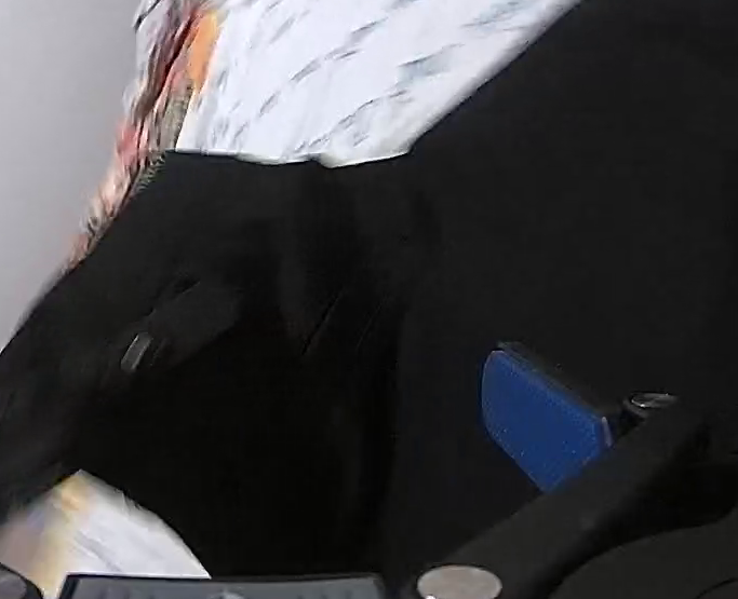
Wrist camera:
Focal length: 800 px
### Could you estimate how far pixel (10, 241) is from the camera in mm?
2056

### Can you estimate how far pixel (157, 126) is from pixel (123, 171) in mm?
234

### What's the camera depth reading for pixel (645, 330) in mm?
160

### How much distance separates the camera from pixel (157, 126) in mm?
1138

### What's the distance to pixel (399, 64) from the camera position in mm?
378

